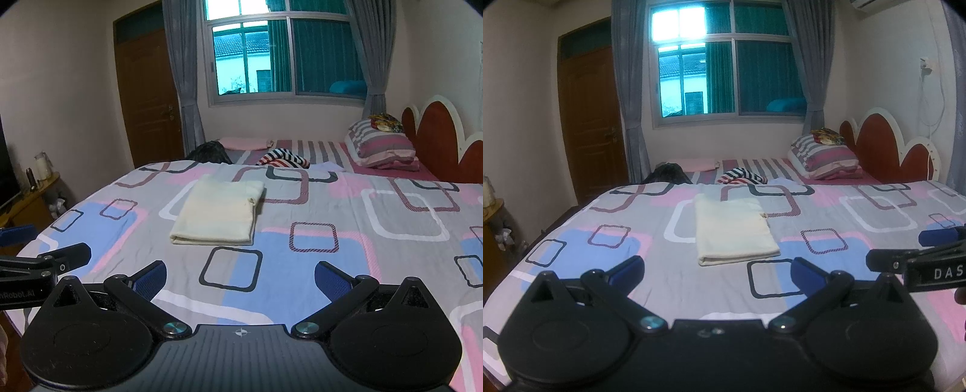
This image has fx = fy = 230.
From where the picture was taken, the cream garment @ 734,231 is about 20.7 in away.
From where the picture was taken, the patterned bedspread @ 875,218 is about 23.3 in away.
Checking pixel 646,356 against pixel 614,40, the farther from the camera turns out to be pixel 614,40.
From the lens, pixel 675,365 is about 1.7 in away.
